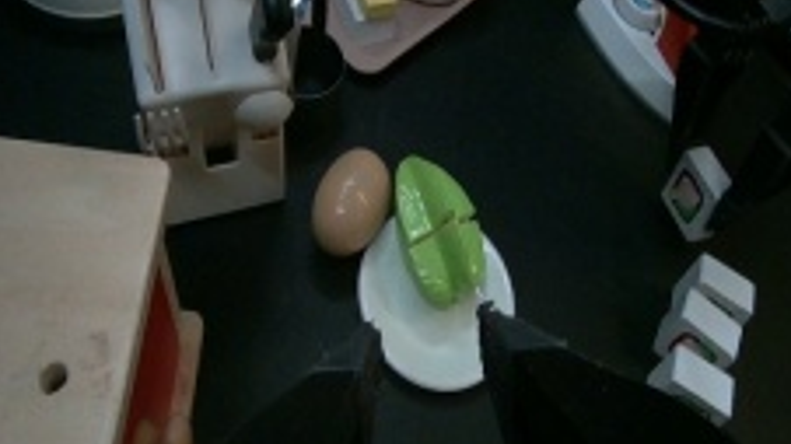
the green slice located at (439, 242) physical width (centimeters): 5.0
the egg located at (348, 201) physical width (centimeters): 4.6
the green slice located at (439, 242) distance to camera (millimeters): 356
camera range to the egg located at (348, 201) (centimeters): 35.3
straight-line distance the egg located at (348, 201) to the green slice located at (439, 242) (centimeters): 6.2
